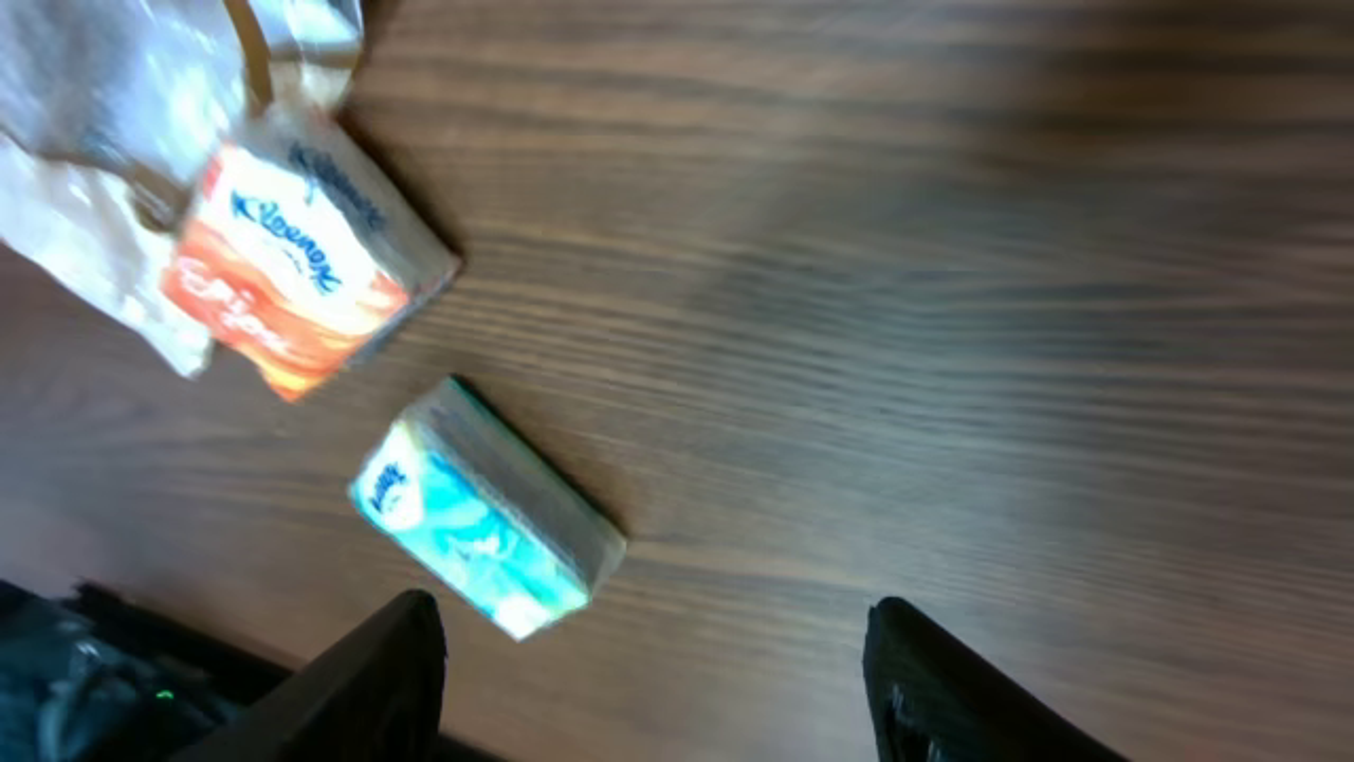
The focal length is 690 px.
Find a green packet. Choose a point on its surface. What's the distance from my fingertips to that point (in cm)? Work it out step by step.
Where the fingertips would meet: at (669, 630), depth ≈ 9.5 cm
Green packet: at (453, 490), depth ≈ 18.7 cm
Forward = object depth − fingertip depth = 18.7 − 9.5 = 9.2 cm
Right of the fingertips ≈ -5.9 cm
Down from the fingertips ≈ -0.4 cm
Distance = √(forward² + right² + down²) = √(9.2² + (-5.9)² + (-0.4)²) = 10.9 cm
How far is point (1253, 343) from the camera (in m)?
0.117
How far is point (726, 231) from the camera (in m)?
0.145
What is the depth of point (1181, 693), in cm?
16.2
